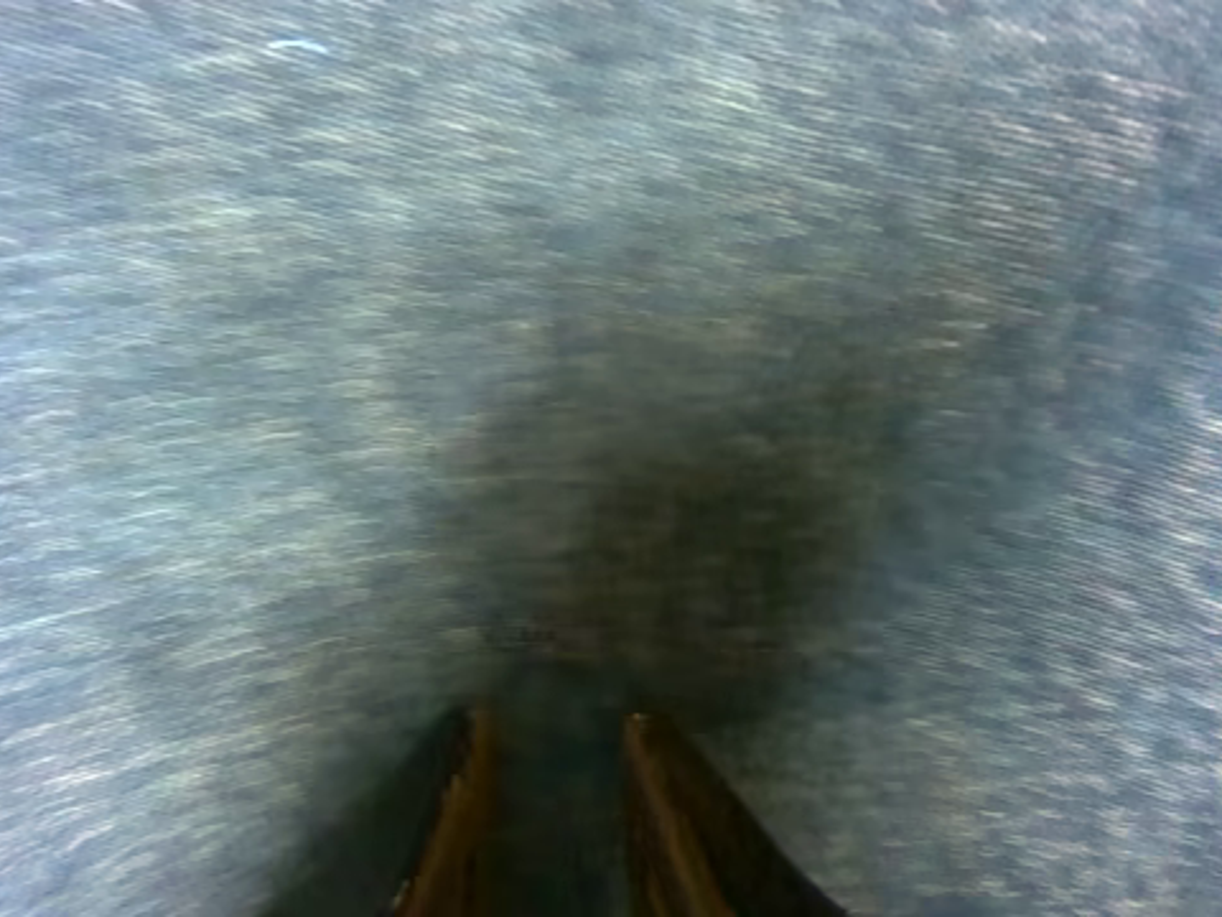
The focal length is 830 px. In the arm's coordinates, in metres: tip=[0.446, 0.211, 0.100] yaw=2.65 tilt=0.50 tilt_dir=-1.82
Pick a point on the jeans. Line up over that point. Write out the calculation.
Jeans: at (169, 360)
Spot straight below the gripper: (548, 758)
Offset right in the picture ≈ -0.042 m
Offset up in the picture ≈ 0.045 m
Picture right, in the arm's axes = (cos(yaw), sin(yaw)) = (cos(2.65), sin(2.65)) = (-0.882, 0.472)
Picture up, in the arm's axes = (-sin(yaw), cos(yaw)) = (-0.472, -0.882)
Move = offset right * picture right + offset up * picture up = -0.042 * (-0.882, 0.472) + 0.045 * (-0.472, -0.882) = (0.016, -0.060) m
Goal = tip + move = (0.446, 0.211) + (0.016, -0.060) = (0.462, 0.151) m
Length of the move = sqrt(0.016^2 + (-0.060)^2) = 0.062 m
Already lined up (within 0.02 m)? 0.062 >= 0.02, so no
